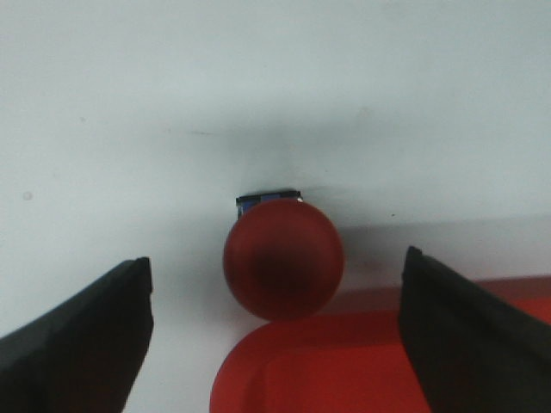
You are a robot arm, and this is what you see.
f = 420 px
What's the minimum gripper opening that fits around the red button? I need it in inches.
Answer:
1.5
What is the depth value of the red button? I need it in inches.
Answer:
5.3
